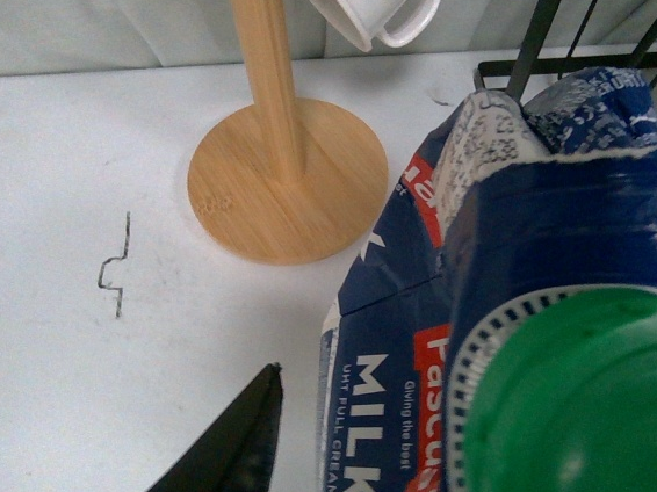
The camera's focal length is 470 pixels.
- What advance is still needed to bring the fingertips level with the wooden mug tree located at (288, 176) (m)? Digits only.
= 0.198
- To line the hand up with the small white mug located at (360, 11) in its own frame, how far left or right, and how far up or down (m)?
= 0.002 left, 0.067 up
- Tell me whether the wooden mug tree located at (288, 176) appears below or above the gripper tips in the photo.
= above
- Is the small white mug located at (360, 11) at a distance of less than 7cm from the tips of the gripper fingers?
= nope
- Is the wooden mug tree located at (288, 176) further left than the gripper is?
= yep
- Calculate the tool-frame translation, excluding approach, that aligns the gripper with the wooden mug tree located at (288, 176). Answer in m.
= 0.042 left, 0.023 down
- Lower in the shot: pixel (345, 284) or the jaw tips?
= the jaw tips
